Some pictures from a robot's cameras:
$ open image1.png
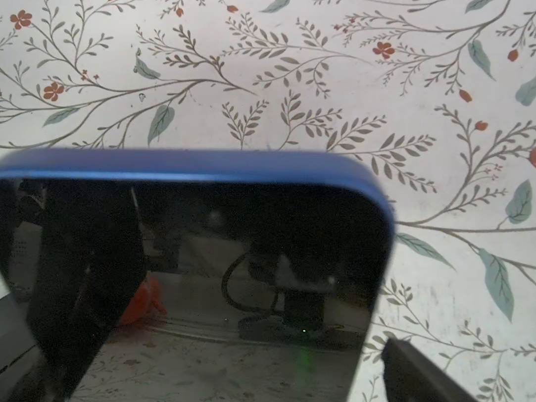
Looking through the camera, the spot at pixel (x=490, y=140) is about 25.5 centimeters away.
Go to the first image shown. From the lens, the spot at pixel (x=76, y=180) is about 4.7 centimeters away.
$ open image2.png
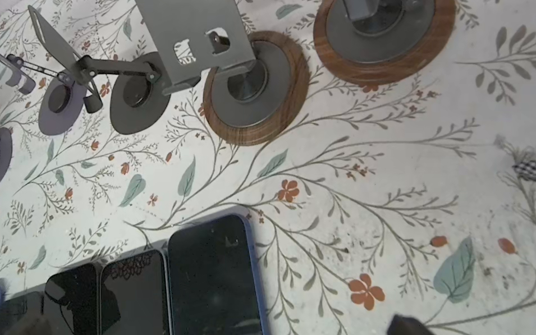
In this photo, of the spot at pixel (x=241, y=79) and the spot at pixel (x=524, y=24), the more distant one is the spot at pixel (x=241, y=79).
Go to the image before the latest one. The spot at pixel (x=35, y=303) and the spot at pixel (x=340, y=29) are 27.3 centimeters apart.
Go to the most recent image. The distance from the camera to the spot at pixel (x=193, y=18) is 23.2 centimeters.
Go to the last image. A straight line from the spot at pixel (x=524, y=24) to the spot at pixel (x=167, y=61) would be 22.5 centimeters long.
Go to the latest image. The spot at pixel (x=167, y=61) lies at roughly 25.6 centimeters from the camera.
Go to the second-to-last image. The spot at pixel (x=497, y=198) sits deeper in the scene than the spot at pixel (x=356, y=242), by 19.2 centimeters.
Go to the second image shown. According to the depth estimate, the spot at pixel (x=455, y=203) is 23.3 centimeters from the camera.
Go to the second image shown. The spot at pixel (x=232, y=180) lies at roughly 29.8 centimeters from the camera.
